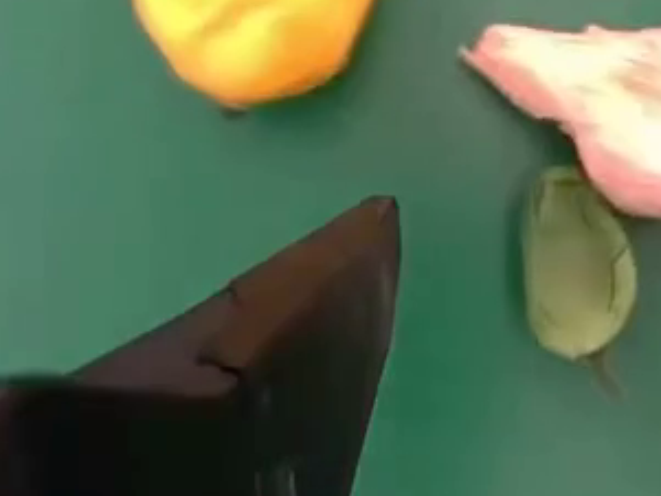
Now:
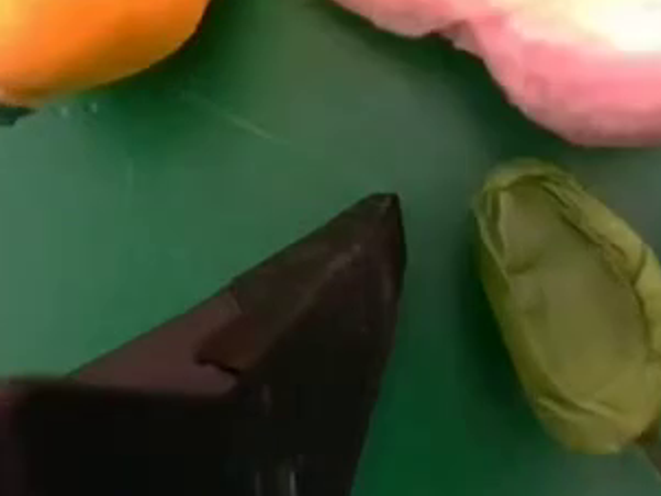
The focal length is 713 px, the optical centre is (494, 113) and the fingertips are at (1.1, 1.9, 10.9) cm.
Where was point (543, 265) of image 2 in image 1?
[560, 237]
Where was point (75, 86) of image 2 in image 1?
[273, 100]
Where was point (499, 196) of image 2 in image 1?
[546, 186]
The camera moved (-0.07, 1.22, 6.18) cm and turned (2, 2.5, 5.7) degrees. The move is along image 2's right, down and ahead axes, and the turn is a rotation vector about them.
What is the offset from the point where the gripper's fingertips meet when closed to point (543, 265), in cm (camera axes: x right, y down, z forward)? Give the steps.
Match in image 1: (560, 237)
Lens distortion: small
Without the rotation = (560, 237) rotated by (-2, -2.5, -5.7) degrees = (542, 257)
Disparity in y = 257 - 265 = -8 px, too small to triangulate
Estimated depth: about 11.1 cm
Right of the camera = (x - centre x) * depth / focal length = (543 - 494) * 11.1 / 713 = 0.8 cm
Down from the camera = (y - centre y) * depth / focal length = (265 - 113) * 11.1 / 713 = 2.4 cm
From the fingertips = (right, down, depth) - fingertips = (0.8, 2.4, 11.1) - (1.1, 1.9, 10.9) = (-0.3, 0.5, 0.2) cm
Would closing now pinch that exact spot? yes
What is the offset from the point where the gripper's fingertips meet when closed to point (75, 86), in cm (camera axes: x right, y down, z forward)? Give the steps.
Match in image 1: (273, 100)
Lens distortion: small
Without the rotation = (273, 100) rotated by (-2, -2.5, -5.7) degrees = (239, 149)
Disparity in x = 239 - 75 = 164 px
Pixels from centre = 239 - 494 = -255 px
Depth = (focal length * move right - pixels from centre * move ahead) / disparity = (713 * (-0.07) - (-255) * 6.18) / 164 = (-49.91 - (-1575.9)) / 164 = 1525.99 / 164 = 9.3 cm
Right of the camera = (x - centre x) * depth / focal length = (75 - 494) * 9.3 / 713 = -5.5 cm
Down from the camera = (y - centre y) * depth / focal length = (86 - 113) * 9.3 / 713 = -0.4 cm
From the fingertips = (right, down, depth) - fingertips = (-5.5, -0.4, 9.3) - (1.1, 1.9, 10.9) = (-6.6, -2.3, -1.6) cm
Would closing now pinch that exact spot? no
